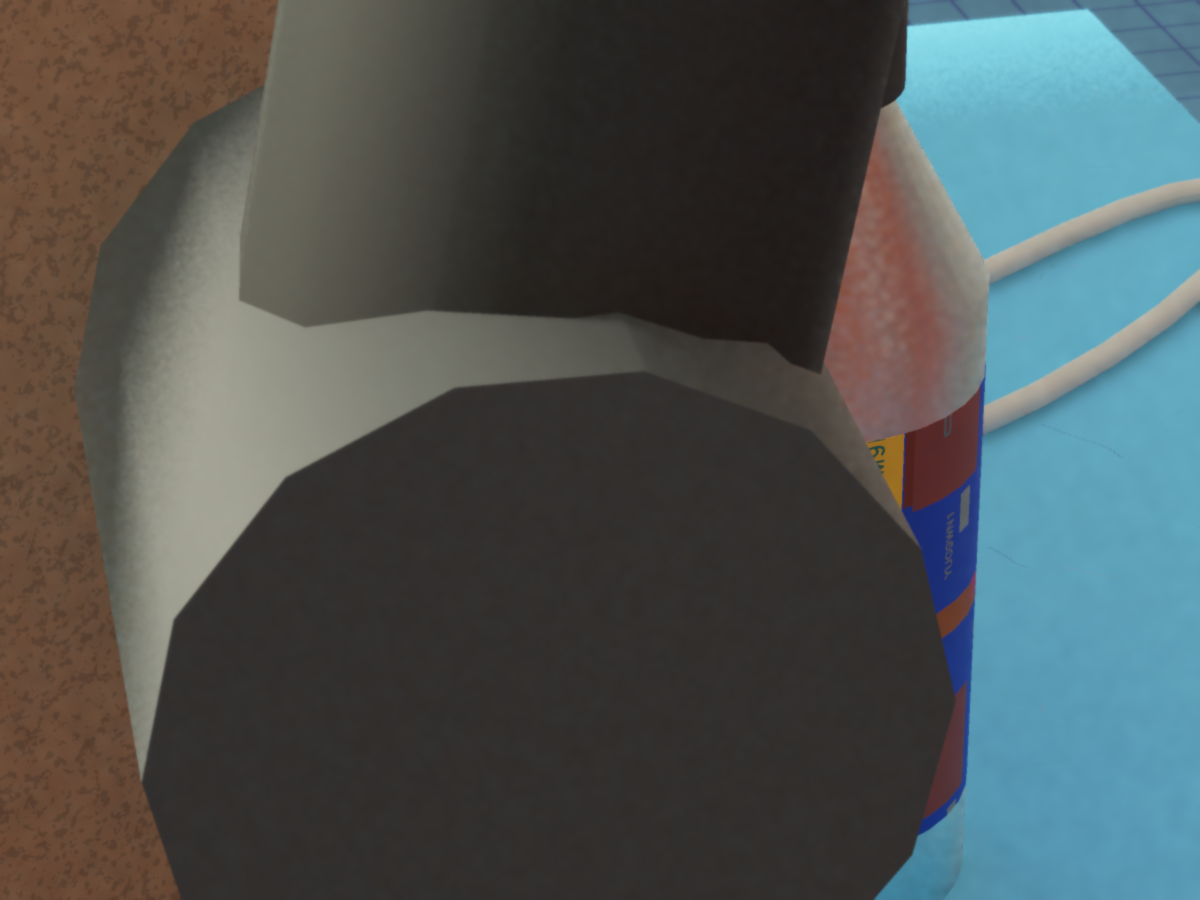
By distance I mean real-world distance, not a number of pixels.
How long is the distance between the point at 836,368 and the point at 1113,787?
0.381ft

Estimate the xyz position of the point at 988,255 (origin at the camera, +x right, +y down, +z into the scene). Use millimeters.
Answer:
(77, -38, 870)

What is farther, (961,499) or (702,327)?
(961,499)

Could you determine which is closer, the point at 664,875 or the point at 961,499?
the point at 664,875

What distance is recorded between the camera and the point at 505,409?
1.204 ft

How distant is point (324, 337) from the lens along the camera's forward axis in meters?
0.384

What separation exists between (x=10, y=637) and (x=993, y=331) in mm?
390

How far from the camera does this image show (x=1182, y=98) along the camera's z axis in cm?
263.2

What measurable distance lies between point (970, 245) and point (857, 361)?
31 mm

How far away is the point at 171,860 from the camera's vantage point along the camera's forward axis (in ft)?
1.250

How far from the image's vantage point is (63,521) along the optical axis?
474 millimetres

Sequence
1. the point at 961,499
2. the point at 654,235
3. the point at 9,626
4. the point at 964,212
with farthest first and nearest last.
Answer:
the point at 964,212 → the point at 961,499 → the point at 9,626 → the point at 654,235

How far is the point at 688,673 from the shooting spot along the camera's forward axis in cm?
38.2

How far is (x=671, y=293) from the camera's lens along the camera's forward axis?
379mm

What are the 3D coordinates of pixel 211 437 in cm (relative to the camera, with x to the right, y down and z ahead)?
(-3.4, -0.1, 38.5)

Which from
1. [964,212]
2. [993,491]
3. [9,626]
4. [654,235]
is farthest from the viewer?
[964,212]

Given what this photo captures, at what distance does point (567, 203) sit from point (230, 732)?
54 mm

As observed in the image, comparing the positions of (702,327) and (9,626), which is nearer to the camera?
(702,327)

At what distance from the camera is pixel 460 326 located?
1.233 ft

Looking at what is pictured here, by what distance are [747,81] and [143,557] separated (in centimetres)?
6.9

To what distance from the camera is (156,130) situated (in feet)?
1.515

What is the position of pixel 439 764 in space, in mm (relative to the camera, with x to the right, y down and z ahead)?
(-14, 27, 381)
